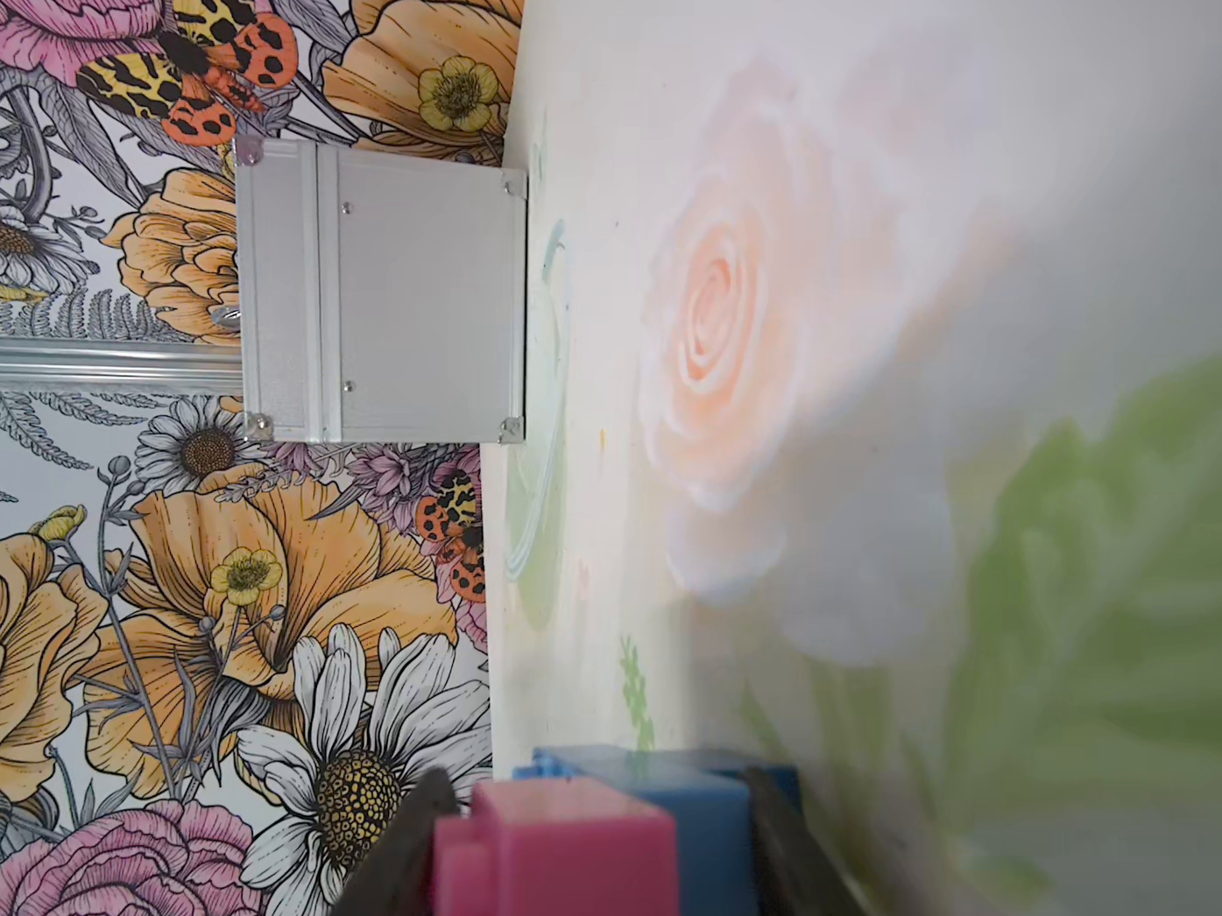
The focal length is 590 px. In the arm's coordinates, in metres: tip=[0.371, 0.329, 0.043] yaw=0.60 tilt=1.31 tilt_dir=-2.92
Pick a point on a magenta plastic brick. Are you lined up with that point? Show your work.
Magenta plastic brick: pixel (570, 867)
Going straight down, the gripper lands at: (810, 749)
Offset right in the picture ~ 0.028 m, after correcting for the viewing angle (in raw pixels, the point is left of the landing spot)
Offset up in the picture ~ 0.010 m, after correcting for the viewing angle (in raw pixels, the point is below the landing spot)
Picture right, in the arm's axes = (cos(yaw), sin(yaw)) = (cos(0.60), sin(0.60)) = (0.825, 0.565)
Picture up, in the arm's axes = (-sin(yaw), cos(yaw)) = (-0.565, 0.825)
Move = offset right * picture right + offset up * picture up = 0.028 * (0.825, 0.565) + 0.010 * (-0.565, 0.825) = (0.017, 0.024) m
New position = tip + move = (0.371, 0.329) + (0.017, 0.024) = (0.388, 0.353) m
Distance to move = sqrt(0.017**2 + 0.024**2) = 0.029 m
Lined up (within 0.02 m)? 0.029 >= 0.02, so no
